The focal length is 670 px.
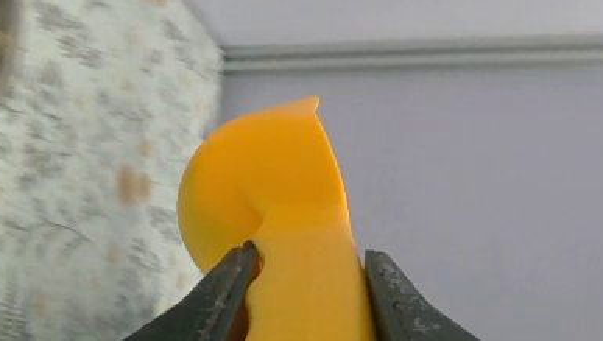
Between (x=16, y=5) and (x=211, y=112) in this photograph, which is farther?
(x=211, y=112)

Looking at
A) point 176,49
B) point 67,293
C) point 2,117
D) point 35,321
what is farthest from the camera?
point 176,49

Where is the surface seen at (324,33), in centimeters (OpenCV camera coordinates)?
(3.0, -17.5, 86.0)

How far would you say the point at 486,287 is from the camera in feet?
2.672

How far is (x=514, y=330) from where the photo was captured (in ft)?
2.617

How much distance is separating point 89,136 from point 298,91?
0.399 meters

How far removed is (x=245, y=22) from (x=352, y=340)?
0.767 metres

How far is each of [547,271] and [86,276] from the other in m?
0.541

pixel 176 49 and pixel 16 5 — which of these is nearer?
pixel 16 5

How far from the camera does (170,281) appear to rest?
72.7cm

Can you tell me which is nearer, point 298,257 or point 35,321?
point 298,257

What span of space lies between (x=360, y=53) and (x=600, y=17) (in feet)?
0.970

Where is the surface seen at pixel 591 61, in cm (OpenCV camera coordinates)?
(37.1, -13.9, 84.7)

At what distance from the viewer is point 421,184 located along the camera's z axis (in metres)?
0.856

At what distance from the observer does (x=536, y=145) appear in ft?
2.751

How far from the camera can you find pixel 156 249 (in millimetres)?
690

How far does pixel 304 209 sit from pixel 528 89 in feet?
2.489

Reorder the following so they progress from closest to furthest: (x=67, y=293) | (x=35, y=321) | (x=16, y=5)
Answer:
(x=16, y=5) < (x=35, y=321) < (x=67, y=293)

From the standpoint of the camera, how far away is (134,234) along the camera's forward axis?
0.641m

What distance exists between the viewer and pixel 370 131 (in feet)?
2.898

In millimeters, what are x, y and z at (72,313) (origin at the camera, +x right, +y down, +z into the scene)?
(-179, 112, 526)

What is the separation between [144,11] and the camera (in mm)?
661

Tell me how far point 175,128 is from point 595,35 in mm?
528
